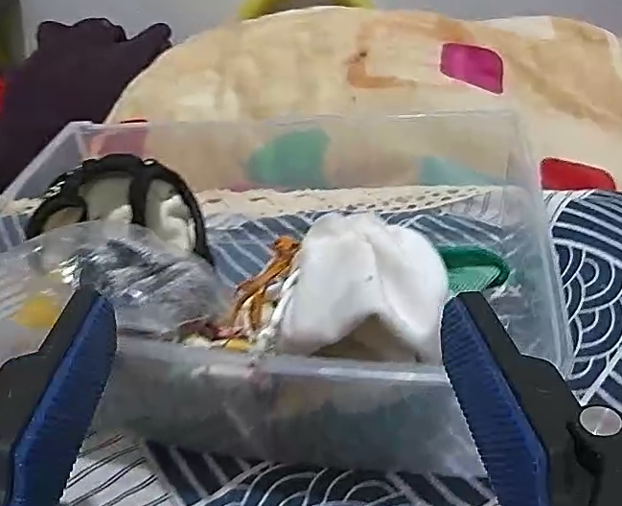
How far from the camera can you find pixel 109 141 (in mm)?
323

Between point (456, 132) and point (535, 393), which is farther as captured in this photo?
point (456, 132)

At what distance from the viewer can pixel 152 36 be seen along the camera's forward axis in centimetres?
86.0

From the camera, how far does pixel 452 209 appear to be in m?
0.332

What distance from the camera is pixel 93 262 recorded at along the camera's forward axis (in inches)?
8.14

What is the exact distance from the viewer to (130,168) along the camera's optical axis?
11.72 inches

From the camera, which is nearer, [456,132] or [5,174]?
[456,132]

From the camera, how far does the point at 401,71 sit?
0.694 metres

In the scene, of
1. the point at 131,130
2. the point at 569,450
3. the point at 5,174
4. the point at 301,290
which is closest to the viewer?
the point at 569,450

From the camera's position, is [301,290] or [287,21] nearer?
[301,290]

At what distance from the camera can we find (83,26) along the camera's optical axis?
89.6cm

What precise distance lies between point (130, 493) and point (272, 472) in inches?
2.33

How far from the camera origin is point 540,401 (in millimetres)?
88

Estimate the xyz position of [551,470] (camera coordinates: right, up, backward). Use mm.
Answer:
(34, -32, -76)

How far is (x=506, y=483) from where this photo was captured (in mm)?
85

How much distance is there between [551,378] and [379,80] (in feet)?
2.081

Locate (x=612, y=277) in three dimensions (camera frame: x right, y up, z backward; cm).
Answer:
(14.2, -1.6, -25.5)

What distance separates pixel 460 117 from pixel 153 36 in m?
0.712

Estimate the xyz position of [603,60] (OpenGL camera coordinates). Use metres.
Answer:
(0.406, 0.248, -0.713)

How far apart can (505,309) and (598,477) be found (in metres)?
0.207

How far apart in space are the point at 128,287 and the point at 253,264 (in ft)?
0.405

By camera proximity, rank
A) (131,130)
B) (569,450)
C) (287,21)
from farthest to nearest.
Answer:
(287,21)
(131,130)
(569,450)

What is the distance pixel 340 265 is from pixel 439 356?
0.137 ft
